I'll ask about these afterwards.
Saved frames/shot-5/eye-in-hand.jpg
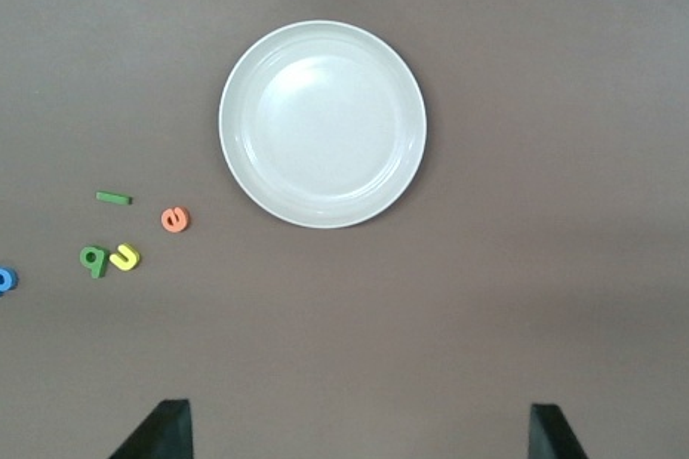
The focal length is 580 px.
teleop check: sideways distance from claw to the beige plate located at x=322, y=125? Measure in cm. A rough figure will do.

7 to the left

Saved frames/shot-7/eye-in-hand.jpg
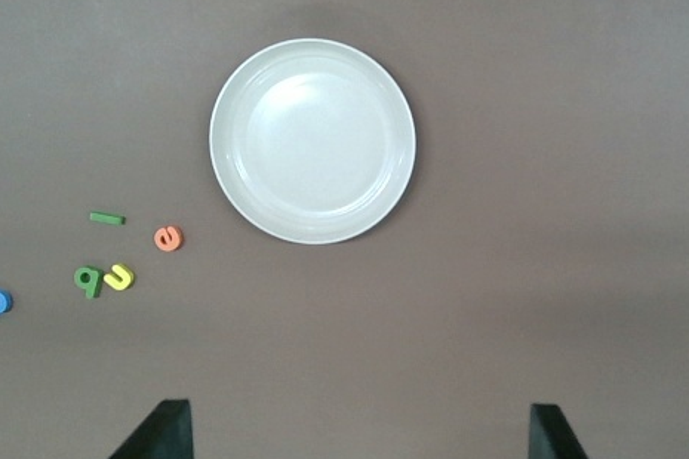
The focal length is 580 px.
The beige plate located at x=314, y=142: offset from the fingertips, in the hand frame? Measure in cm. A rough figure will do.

7 to the left, 8 up and 42 forward

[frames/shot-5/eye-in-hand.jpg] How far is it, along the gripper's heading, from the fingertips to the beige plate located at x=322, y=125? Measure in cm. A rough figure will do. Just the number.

42

